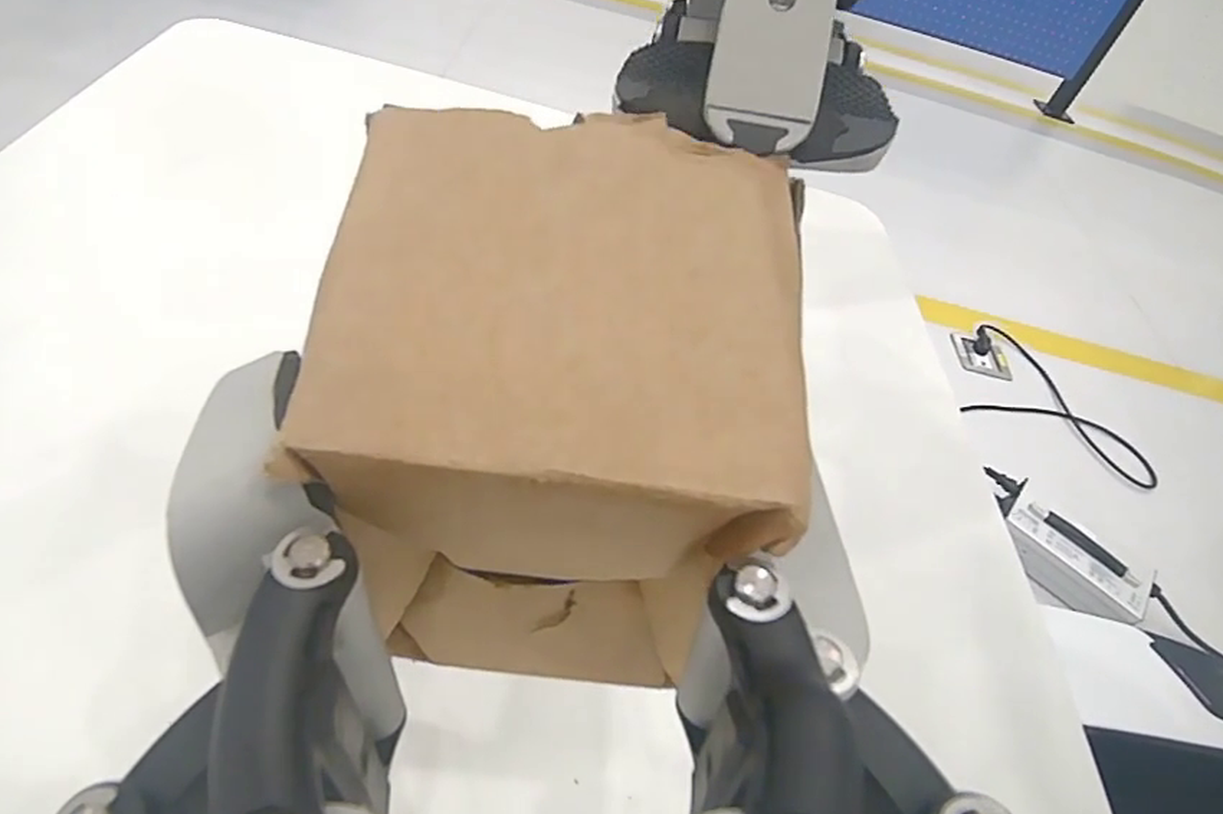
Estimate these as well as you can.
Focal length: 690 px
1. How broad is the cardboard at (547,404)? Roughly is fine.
It measures about 7 centimeters.
